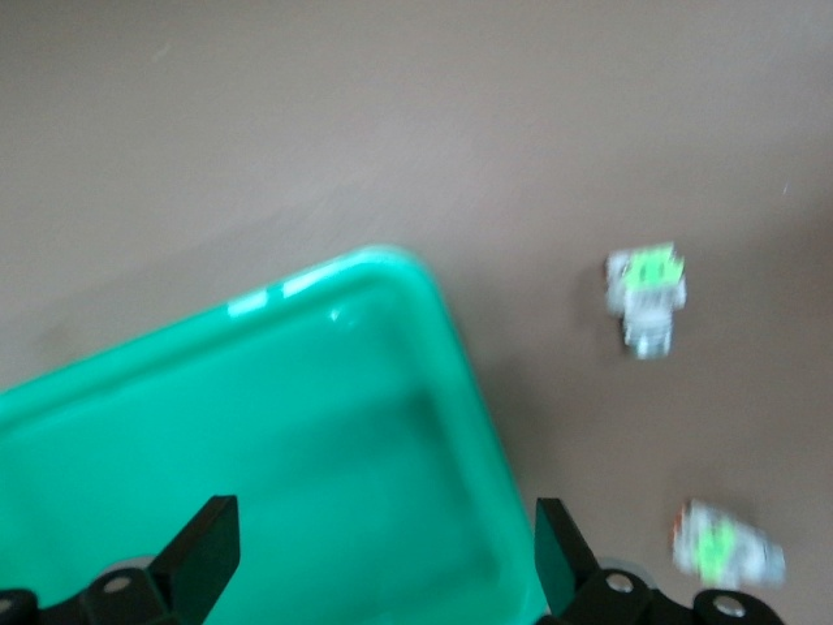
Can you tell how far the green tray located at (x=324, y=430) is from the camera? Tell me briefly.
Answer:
Roughly 13 in from the viewpoint.
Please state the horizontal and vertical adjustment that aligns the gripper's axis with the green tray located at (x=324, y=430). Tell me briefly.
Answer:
Move 2 in left and 1 in down.
